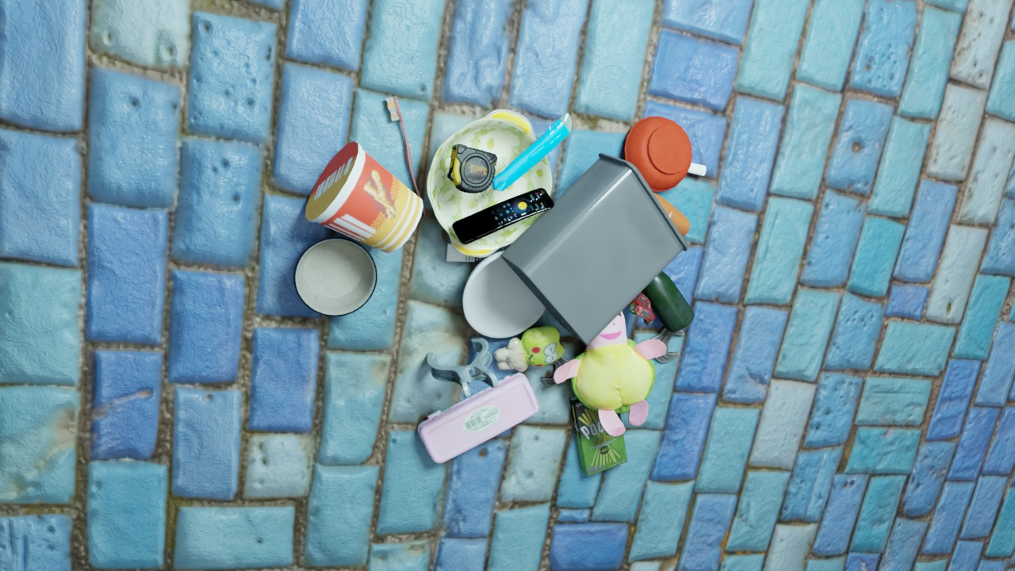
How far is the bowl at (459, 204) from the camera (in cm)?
108.6
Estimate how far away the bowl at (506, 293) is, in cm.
114.5
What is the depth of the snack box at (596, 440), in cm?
128.6
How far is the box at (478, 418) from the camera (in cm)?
120.0
